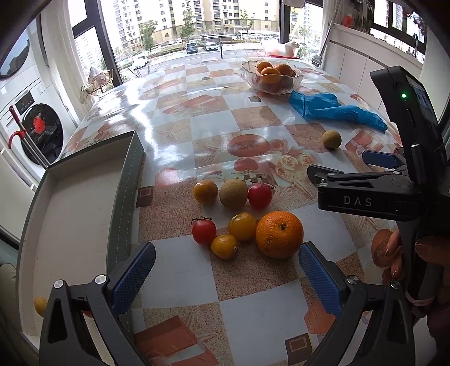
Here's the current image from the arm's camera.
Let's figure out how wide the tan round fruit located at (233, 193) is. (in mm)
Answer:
Roughly 24 mm
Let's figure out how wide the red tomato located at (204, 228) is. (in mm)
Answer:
Roughly 19 mm
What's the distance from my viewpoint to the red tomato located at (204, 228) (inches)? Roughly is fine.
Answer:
Roughly 5 in
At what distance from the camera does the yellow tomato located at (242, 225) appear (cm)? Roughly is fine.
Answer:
Roughly 13 cm
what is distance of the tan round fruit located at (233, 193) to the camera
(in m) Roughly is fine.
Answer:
Roughly 0.15 m
